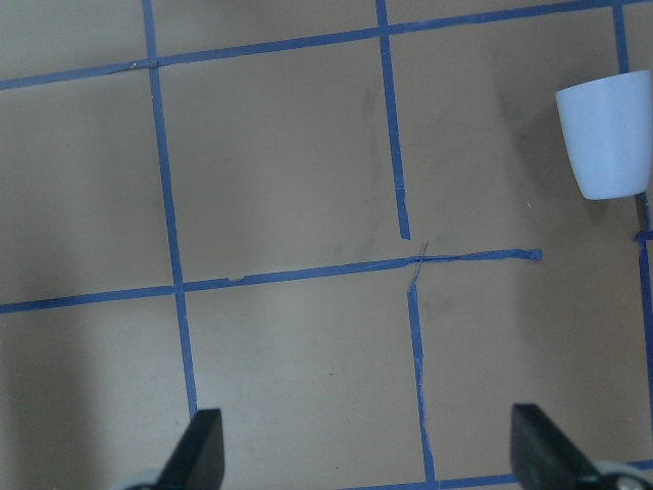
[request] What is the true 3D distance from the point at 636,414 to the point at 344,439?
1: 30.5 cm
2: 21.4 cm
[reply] 1
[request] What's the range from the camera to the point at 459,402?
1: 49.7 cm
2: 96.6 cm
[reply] 1
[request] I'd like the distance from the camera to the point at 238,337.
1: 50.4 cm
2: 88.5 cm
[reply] 1
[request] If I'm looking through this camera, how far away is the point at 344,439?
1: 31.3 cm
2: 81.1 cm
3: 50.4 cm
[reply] 3
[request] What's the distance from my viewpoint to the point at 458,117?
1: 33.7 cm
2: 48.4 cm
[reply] 2
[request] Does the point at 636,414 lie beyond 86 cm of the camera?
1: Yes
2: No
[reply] 2
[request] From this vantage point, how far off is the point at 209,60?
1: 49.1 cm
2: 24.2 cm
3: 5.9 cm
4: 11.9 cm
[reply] 1
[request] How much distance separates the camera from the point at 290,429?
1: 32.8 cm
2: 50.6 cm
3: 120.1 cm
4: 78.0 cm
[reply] 2
